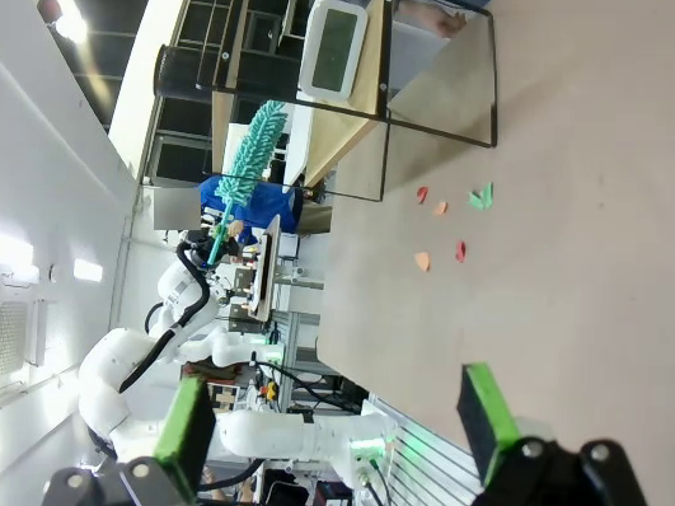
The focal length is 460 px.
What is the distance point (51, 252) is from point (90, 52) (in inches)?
129.36

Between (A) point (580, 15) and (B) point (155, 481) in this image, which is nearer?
(B) point (155, 481)

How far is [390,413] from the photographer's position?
1049 millimetres

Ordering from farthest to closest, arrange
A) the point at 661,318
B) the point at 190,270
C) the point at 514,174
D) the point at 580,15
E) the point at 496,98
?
the point at 190,270 → the point at 496,98 → the point at 514,174 → the point at 580,15 → the point at 661,318

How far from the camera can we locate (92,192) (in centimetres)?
402.1

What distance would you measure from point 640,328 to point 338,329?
32.54 inches

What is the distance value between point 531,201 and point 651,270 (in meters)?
0.18

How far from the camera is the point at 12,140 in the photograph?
7.695 ft

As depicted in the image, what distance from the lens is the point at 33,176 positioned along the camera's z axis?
2.74 metres

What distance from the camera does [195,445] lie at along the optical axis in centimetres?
11.9

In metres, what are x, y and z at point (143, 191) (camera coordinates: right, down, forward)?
(-2.479, -0.792, 5.459)

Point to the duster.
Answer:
[249,153]

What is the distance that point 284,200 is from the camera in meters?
2.70

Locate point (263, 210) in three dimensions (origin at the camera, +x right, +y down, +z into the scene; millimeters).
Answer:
(-432, -251, 2660)

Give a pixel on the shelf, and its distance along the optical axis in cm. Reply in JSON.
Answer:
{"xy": [354, 129], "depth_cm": 57.5}

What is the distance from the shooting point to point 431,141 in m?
0.72

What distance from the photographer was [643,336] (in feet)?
0.96

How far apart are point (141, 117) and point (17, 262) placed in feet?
10.59

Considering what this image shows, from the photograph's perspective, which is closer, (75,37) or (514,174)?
(514,174)
